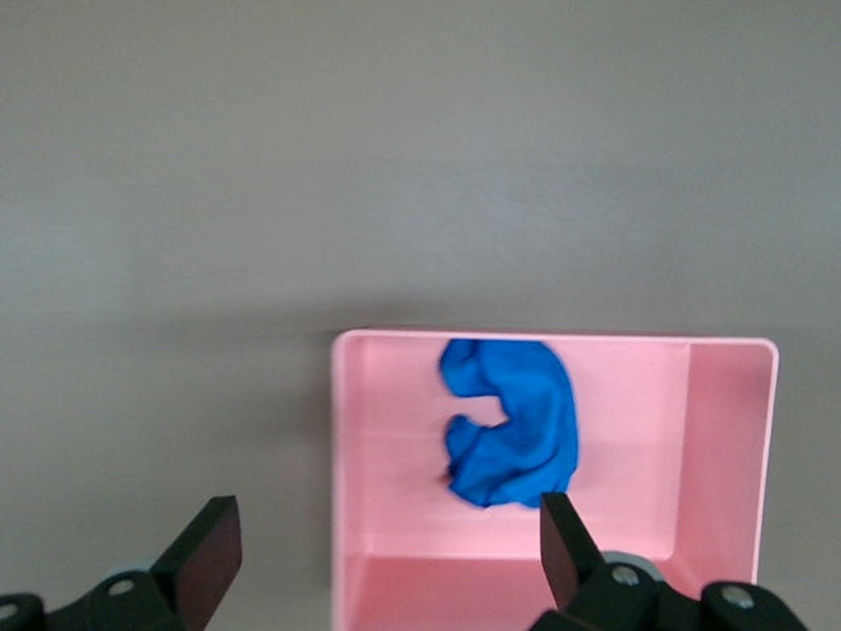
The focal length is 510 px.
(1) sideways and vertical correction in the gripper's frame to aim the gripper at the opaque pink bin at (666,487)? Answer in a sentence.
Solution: In gripper coordinates, pointing the fingers straight at the opaque pink bin at (666,487) calls for a shift of 246 millimetres right and 139 millimetres down.
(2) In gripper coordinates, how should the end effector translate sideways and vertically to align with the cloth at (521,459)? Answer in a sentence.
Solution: To line the gripper up with the cloth at (521,459) in its own frame, it should move 95 millimetres right and 90 millimetres down.
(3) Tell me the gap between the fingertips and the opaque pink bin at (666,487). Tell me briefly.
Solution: 414 millimetres in a straight line.
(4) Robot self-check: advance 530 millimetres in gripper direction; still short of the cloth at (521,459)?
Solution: no
